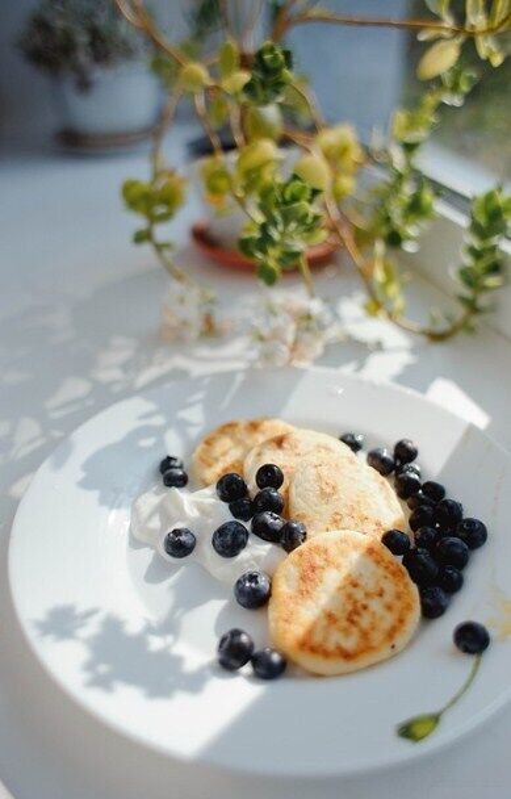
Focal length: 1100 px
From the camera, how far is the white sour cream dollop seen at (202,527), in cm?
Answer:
~50.4 centimetres
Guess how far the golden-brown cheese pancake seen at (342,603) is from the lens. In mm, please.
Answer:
~454 millimetres
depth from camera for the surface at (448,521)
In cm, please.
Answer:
~49.9 centimetres
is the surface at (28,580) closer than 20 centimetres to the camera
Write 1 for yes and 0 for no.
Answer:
0
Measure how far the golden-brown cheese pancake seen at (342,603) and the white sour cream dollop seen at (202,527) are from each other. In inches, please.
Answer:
~3.2 inches
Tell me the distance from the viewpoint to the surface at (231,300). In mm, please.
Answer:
~732 millimetres
